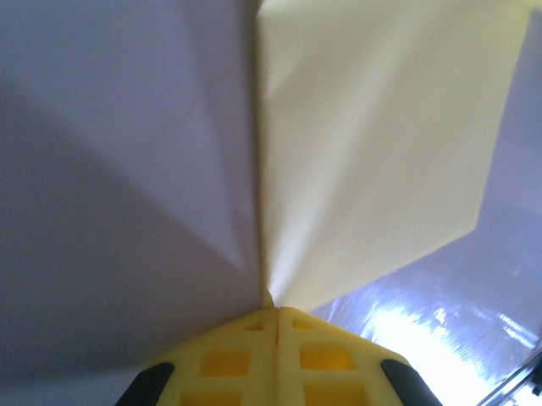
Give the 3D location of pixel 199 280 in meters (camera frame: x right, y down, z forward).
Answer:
(-0.016, 0.018, 0.075)

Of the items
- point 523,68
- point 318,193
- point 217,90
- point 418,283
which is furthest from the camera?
point 418,283

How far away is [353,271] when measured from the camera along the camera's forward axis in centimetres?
10.3

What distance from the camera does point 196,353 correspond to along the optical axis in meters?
0.067

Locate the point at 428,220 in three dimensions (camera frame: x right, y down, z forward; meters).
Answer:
(0.055, 0.006, 0.116)

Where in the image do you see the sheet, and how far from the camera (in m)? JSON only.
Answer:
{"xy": [373, 153], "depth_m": 0.089}

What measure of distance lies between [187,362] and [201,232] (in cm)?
2.5

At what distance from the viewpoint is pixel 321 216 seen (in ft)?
0.291

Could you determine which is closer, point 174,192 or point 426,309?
point 174,192

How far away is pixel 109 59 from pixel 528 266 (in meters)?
0.227

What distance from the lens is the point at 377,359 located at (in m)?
0.063

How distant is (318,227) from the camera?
0.090 meters

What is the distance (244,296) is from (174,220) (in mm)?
30

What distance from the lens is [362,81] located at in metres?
0.077

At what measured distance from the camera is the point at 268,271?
0.085 meters

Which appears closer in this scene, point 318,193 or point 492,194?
point 318,193

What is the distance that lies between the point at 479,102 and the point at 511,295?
144mm

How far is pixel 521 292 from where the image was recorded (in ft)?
0.654
